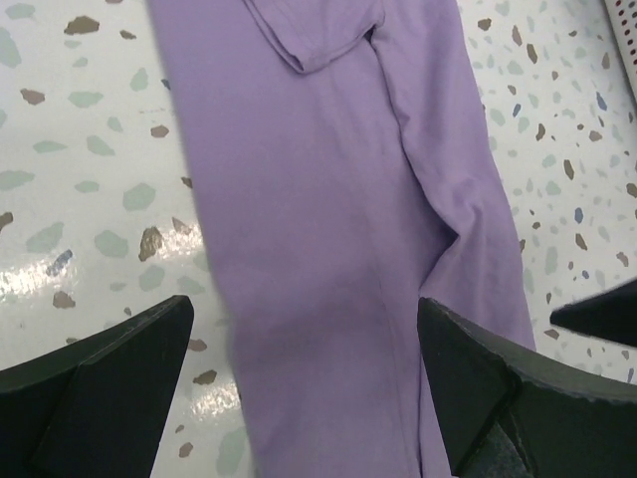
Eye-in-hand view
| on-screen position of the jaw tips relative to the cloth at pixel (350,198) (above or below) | below |
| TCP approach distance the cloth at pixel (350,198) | 12cm |
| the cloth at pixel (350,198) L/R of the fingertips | right |
